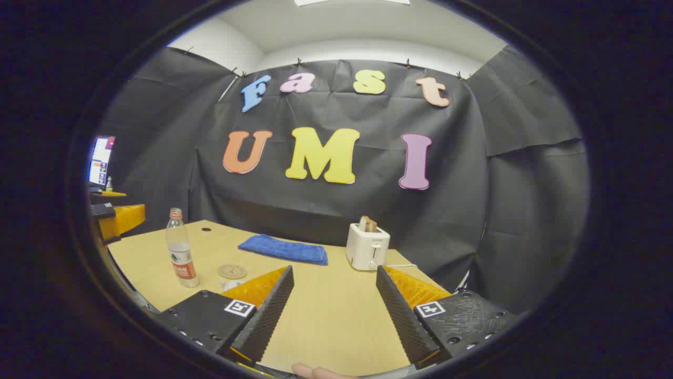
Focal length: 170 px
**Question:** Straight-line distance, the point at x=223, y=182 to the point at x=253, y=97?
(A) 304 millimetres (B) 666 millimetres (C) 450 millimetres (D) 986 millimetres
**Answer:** B

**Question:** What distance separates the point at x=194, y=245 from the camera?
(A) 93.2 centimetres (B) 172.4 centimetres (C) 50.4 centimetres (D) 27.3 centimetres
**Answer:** C

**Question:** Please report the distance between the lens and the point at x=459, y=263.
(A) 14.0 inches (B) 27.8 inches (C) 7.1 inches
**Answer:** B

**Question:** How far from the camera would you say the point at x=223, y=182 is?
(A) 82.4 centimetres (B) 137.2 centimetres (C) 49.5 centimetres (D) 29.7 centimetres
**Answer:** A

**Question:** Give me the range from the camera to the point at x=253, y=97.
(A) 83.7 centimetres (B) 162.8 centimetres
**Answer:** A

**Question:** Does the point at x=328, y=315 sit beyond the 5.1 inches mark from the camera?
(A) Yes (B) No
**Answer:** A

